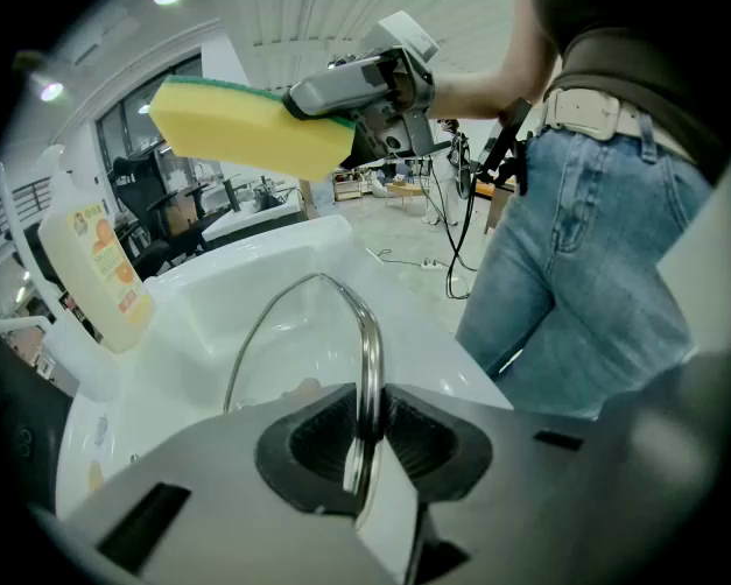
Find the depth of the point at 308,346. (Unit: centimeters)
I'd say 29.4 centimeters.
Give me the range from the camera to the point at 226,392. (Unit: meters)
It's roughly 0.239 meters from the lens.
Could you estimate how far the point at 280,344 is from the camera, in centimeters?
About 30.3 centimeters.
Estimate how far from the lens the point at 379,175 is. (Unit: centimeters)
Its depth is about 346.2 centimeters.
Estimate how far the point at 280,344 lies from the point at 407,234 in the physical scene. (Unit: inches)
About 88.1 inches, straight-line.
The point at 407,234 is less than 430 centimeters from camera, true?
Yes.
